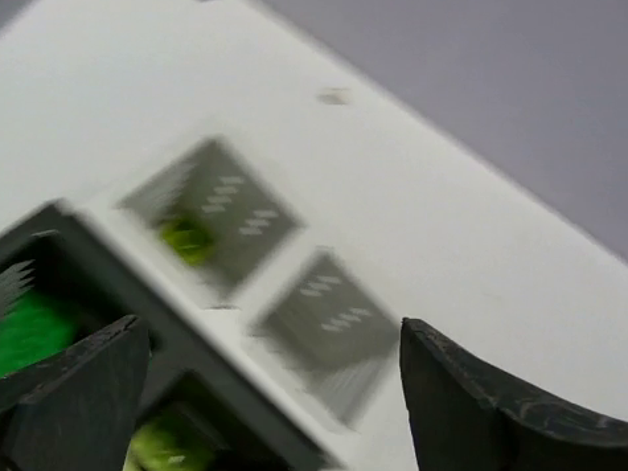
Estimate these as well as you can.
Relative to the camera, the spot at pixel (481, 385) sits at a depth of 3.6 inches.
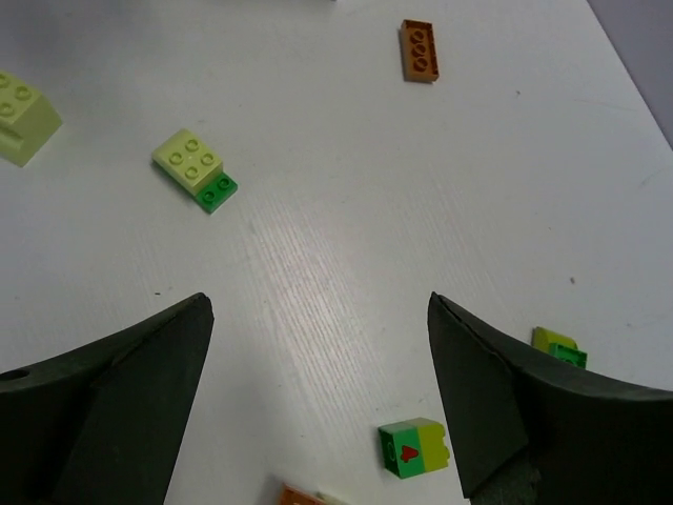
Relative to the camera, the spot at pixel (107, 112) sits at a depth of 13.2 inches.
